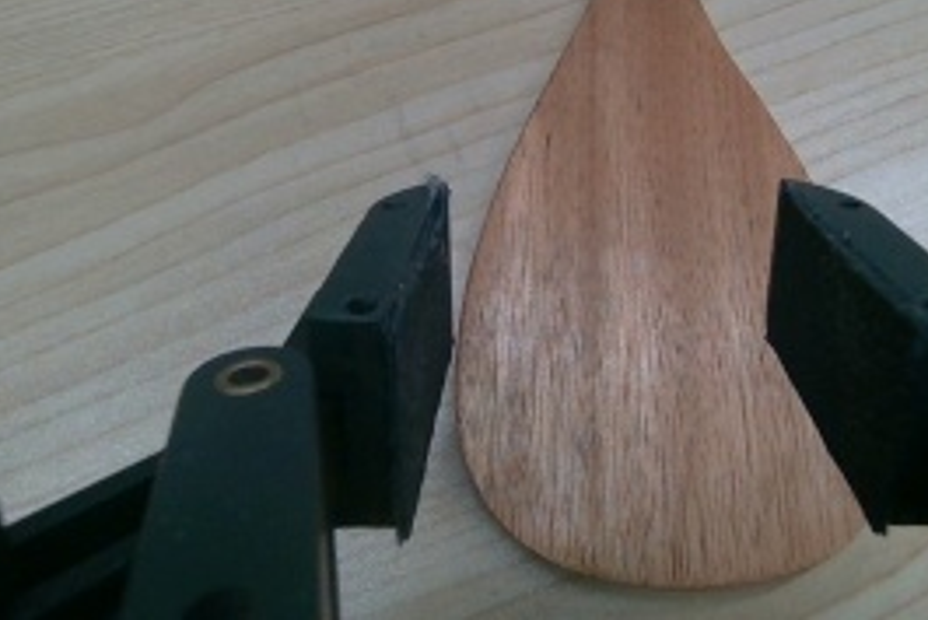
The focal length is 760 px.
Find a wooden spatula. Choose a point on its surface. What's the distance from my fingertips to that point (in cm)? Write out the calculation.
Where the fingertips would meet: pixel (598, 250), depth ≈ 11.4 cm
Wooden spatula: pixel (653, 471), depth ≈ 12.5 cm
Ahead = object depth - fingertip depth = 12.5 - 11.4 = 1.1 cm
Right of the fingertips ≈ 1.0 cm
Down from the fingertips ≈ 3.7 cm
Straight-line distance = √(ahead² + right² + down²) = √(1.1² + 1.0² + 3.7²) = 4.0 cm
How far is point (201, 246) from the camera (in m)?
0.149
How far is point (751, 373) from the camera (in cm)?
13.3
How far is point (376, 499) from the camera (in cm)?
7.5
